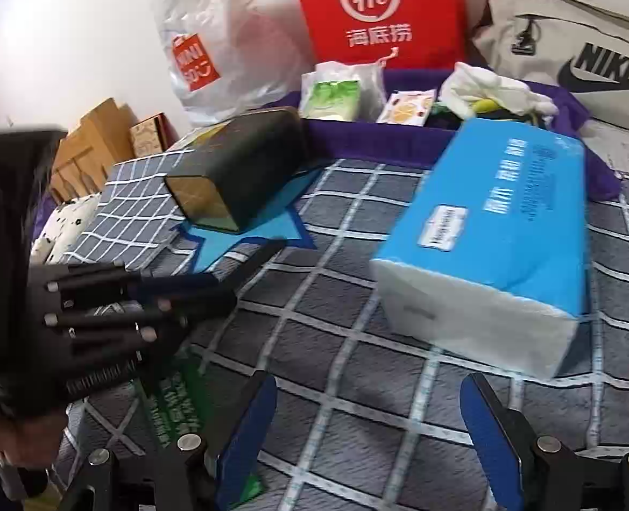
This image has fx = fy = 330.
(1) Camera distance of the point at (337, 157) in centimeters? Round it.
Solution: Roughly 31 cm.
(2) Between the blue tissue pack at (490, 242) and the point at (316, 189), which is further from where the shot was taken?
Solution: It would be the point at (316, 189).
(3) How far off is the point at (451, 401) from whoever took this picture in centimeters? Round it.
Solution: Estimated at 13 cm.
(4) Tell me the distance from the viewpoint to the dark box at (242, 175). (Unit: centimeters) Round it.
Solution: 26 cm, roughly.
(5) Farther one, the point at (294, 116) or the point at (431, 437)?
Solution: The point at (294, 116) is further away.
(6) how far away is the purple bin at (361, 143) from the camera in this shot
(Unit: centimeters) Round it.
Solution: 29 cm from the camera.
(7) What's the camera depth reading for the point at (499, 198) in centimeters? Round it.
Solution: Looks like 13 cm.
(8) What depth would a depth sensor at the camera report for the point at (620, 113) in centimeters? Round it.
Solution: 25 cm from the camera.
